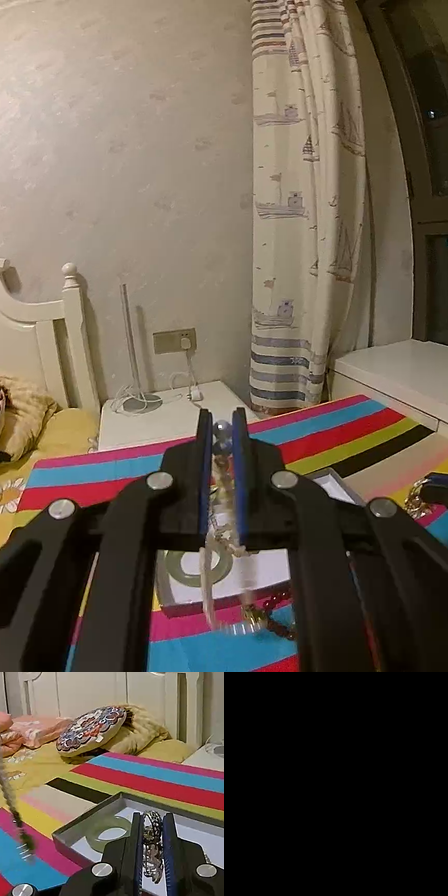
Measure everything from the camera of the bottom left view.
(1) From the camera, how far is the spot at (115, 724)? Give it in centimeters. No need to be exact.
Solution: 114 centimeters
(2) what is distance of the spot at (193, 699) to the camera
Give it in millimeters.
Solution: 1160 millimeters
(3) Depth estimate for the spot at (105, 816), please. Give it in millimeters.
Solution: 459 millimeters
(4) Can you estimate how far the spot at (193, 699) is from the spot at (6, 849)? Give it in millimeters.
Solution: 1093 millimeters
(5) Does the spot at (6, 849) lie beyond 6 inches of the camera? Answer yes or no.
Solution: yes
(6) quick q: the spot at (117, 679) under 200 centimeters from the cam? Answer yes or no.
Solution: yes
